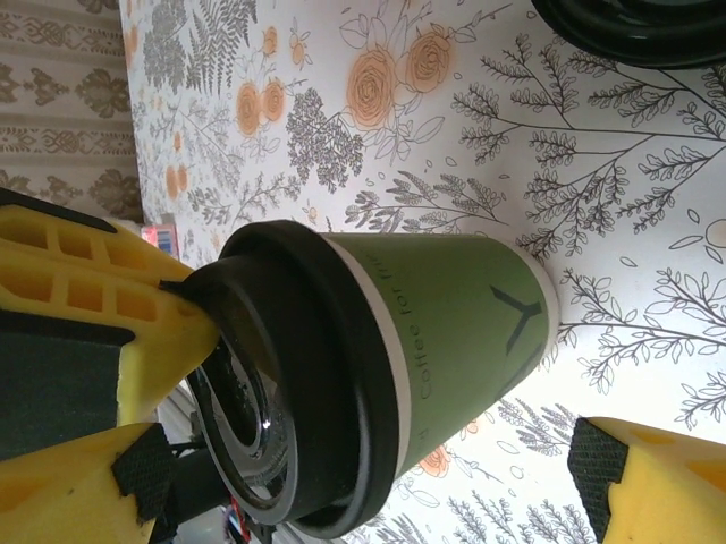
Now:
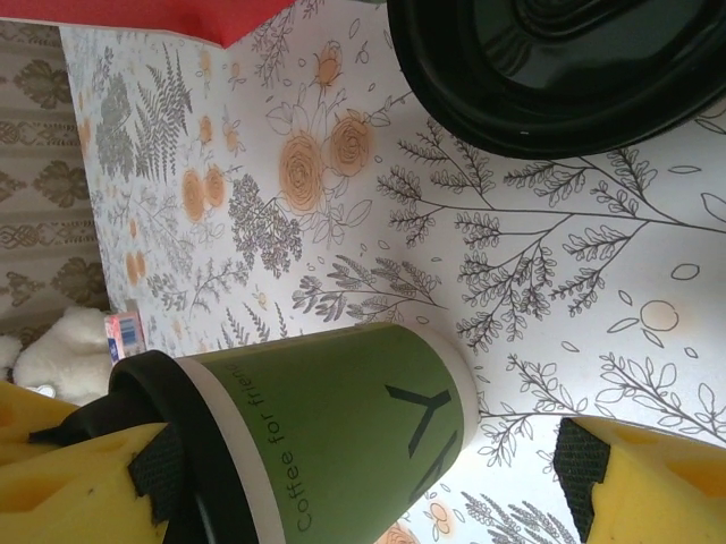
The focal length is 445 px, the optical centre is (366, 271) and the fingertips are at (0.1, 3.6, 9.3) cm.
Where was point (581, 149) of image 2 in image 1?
[682, 63]
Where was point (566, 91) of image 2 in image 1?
[682, 1]
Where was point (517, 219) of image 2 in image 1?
[596, 138]
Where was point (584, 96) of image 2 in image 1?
[703, 6]
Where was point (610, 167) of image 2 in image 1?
[703, 88]
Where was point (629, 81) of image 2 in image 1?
out of view
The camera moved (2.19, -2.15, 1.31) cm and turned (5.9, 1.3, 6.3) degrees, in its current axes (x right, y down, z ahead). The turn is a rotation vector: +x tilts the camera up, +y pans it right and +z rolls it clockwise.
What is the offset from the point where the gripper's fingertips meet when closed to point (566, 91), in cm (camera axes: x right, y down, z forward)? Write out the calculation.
Same point in image 1: (682, 1)
Lens distortion: small
Corrected for the turn = (682, 1) rotated by (-5.9, -1.3, -6.3) degrees = (623, 34)
Shift in x = 623 − 566 = 57 px
Pixels from centre = 623 − 366 = 257 px
Depth = (focal length × move right − pixels from centre × move ahead) ÷ shift = (445 × 2.19 − 257 × 1.31) ÷ 57 = (974.55 − 336.67) ÷ 57 = 637.88 ÷ 57 = 11.2 cm
Right of the camera = (x − centre x) × depth ÷ focal length = (566 − 366) × 11.2 ÷ 445 = 5.0 cm
Down from the camera = (y − centre y) × depth ÷ focal length = (91 − 271) × 11.2 ÷ 445 = -4.5 cm
From the fingertips = (right, down, depth) − fingertips = (5.0, -4.5, 11.2) − (0.1, 3.6, 9.3) = (4.9, -8.1, 1.9) cm
Between the fingers? no
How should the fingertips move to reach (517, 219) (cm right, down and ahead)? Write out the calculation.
Same point in image 1: (596, 138)
Lens distortion: small
Corrected for the turn = (596, 138) rotated by (-5.9, -1.3, -6.3) degrees = (564, 165)
Shift in y = 165 − 219 = -54 px
Pixels from centre = 165 − 271 = -106 px
Depth = (focal length × move down − pixels from centre × move ahead) ÷ shift = (445 × (-2.15) − (-106) × 1.31) ÷ (-54) = (-956.75 − (-138.86)) ÷ (-54) = -817.89 ÷ (-54) = 15.1 cm
Right of the camera = (x − centre x) × depth ÷ focal length = (517 − 366) × 15.1 ÷ 445 = 5.1 cm
Down from the camera = (y − centre y) × depth ÷ focal length = (219 − 271) × 15.1 ÷ 445 = -1.8 cm
From the fingertips = (right, down, depth) − fingertips = (5.1, -1.8, 15.1) − (0.1, 3.6, 9.3) = (5.0, -5.4, 5.8) cm
Between the fingers? no
